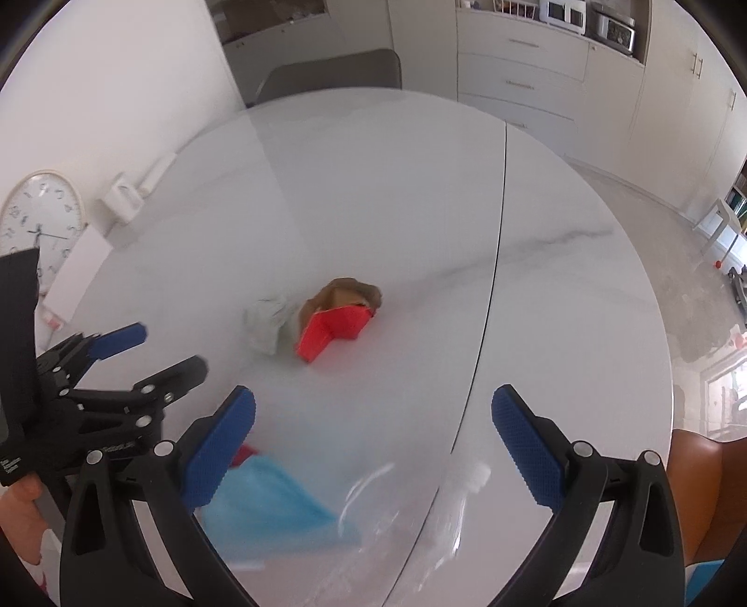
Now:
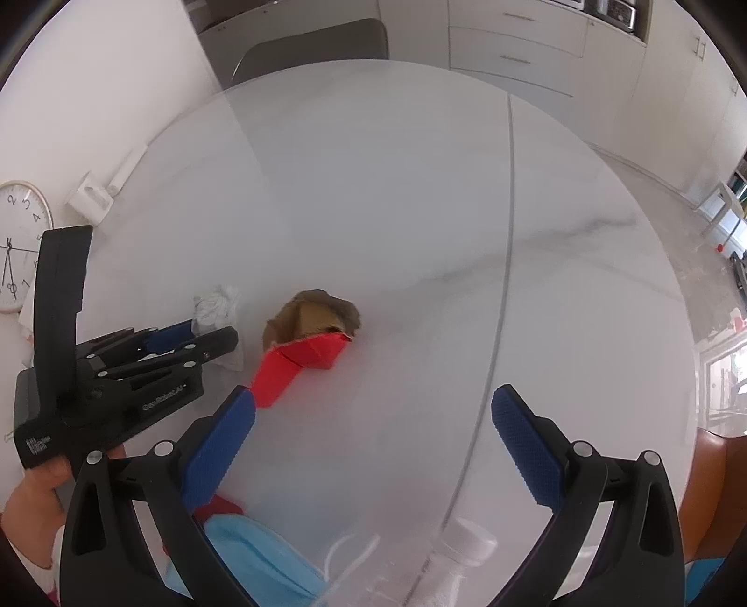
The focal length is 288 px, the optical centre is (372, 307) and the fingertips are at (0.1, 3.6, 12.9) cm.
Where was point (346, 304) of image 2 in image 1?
[371, 287]
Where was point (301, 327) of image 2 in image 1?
[336, 303]
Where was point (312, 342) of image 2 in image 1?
[345, 310]
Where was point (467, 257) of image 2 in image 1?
[464, 258]
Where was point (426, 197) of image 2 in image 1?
[432, 211]
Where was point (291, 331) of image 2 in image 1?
[326, 307]
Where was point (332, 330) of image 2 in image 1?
[360, 305]
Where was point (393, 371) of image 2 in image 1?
[405, 342]
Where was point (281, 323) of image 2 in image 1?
[319, 301]
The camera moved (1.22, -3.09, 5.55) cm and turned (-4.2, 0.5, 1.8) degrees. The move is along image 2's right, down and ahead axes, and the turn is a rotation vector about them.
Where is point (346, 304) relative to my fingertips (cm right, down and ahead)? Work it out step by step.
Same point in image 1: (371, 287)
Lens distortion: small
Corrected for the turn = (371, 287) rotated by (4.2, -0.5, -1.8) degrees = (368, 266)
Parallax in y = 266 - 304 = -38 px
Pixels from centre = 266 - 307 = -41 px
Depth = (focal length * move down - pixels from centre * move ahead) / parallax = (288 * (-3.09) - (-41) * 5.55) / (-38) = (-889.92 - (-227.55)) / (-38) = -662.37 / (-38) = 17.4 cm
Right of the camera = (x - centre x) * depth / focal length = (346 - 372) * 17.4 / 288 = -1.6 cm
Down from the camera = (y - centre y) * depth / focal length = (304 - 307) * 17.4 / 288 = -0.2 cm
Offset = (right, down, depth) - fingertips = (-1.6, -0.2, 17.4) - (0.1, 3.6, 12.9) = (-1.7, -3.8, 4.5) cm
Is that point where the fingertips would close? no
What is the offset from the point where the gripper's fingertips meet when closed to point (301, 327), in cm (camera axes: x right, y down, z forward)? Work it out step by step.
Same point in image 1: (336, 303)
Lens distortion: small
Corrected for the turn = (336, 303) rotated by (4.2, -0.5, -1.8) degrees = (333, 283)
Parallax in y = 283 - 327 = -44 px
Pixels from centre = 283 - 307 = -24 px
Depth = (focal length * move down - pixels from centre * move ahead) / parallax = (288 * (-3.09) - (-24) * 5.55) / (-44) = (-889.92 - (-133.2)) / (-44) = -756.72 / (-44) = 17.2 cm
Right of the camera = (x - centre x) * depth / focal length = (301 - 372) * 17.2 / 288 = -4.2 cm
Down from the camera = (y - centre y) * depth / focal length = (327 - 307) * 17.2 / 288 = 1.2 cm
Offset = (right, down, depth) - fingertips = (-4.2, 1.2, 17.2) - (0.1, 3.6, 12.9) = (-4.3, -2.4, 4.3) cm
Is that point where the fingertips would close? no
